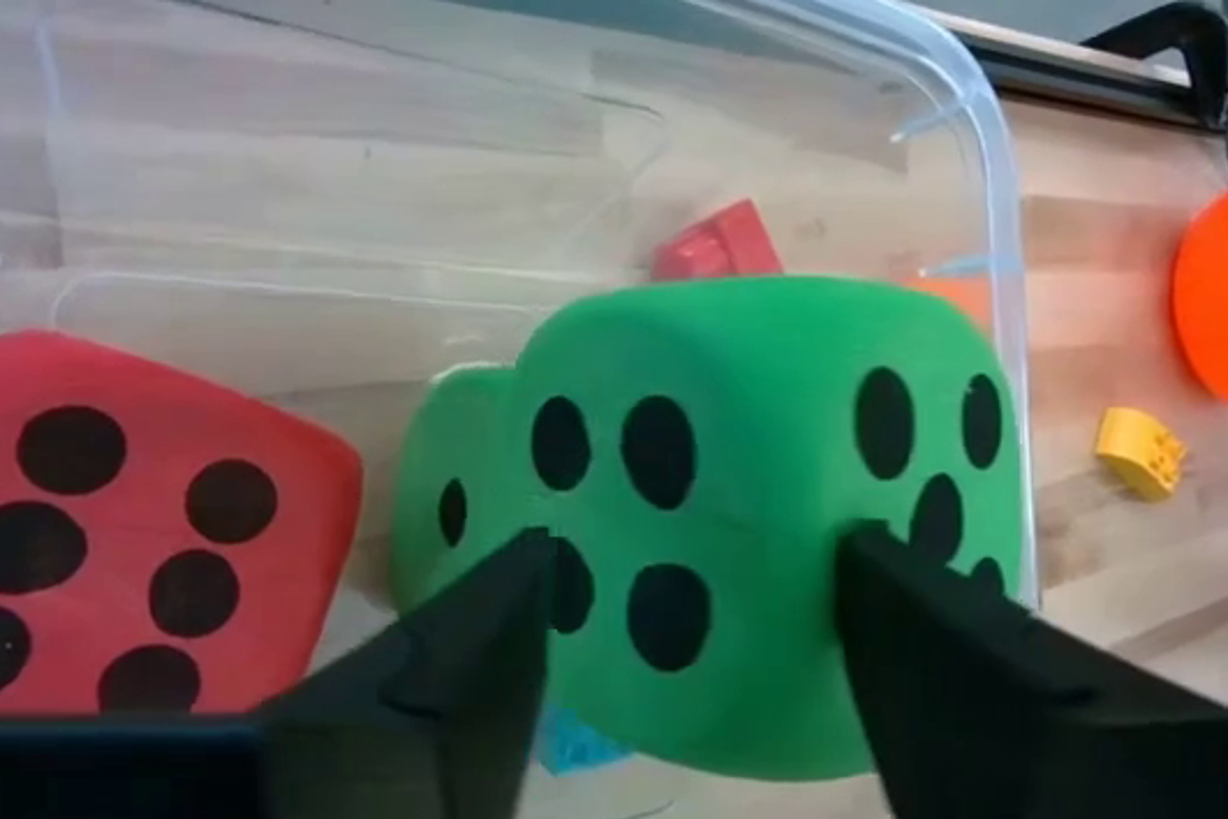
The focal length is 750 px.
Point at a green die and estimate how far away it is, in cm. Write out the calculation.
Location: (741, 544)
Edges: (712, 278), (712, 771)
Apparent size = 771 - 278 = 493 px
Actual size ≈ 7.0 cm
Distance from the camera = focal length · actual size / apparent size = 750 · 7.0 / 493 = 10.6 cm
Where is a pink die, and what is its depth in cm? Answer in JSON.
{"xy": [93, 544], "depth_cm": 14.3}
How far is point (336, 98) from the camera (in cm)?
24.5
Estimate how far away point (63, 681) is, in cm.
13.9
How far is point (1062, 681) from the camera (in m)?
0.062
